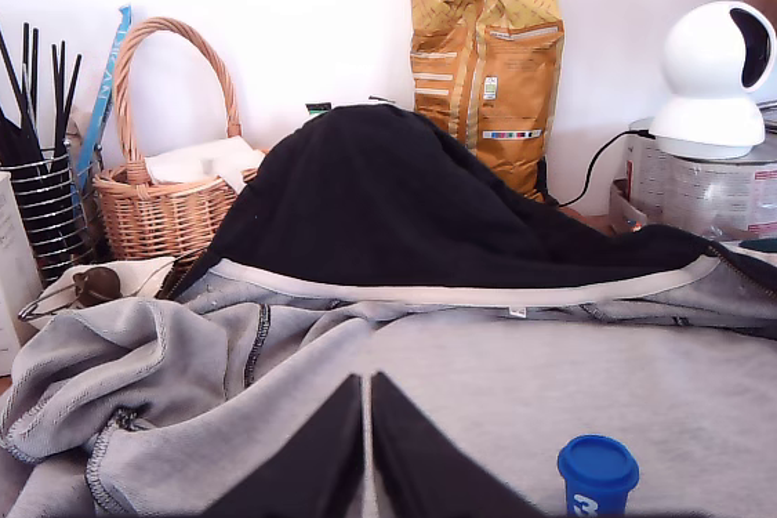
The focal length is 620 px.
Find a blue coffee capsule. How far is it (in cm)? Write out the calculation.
Position in the image: (598, 474)
Opposite edges: (563, 478), (640, 470)
Apparent size = sqrt((640 - 563)^2 + (478 - 470)^2) = 77 px
Actual size: about 3.6 cm
Distance from the camera = focal length * actual size / apparent size = 620 * 3.6 / 77 = 29.0 cm
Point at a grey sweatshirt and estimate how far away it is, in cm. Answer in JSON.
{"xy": [309, 375], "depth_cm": 46.2}
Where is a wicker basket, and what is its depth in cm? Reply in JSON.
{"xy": [163, 200], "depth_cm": 62.2}
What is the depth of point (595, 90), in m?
0.711
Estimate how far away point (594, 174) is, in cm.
73.4
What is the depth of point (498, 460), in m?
0.363
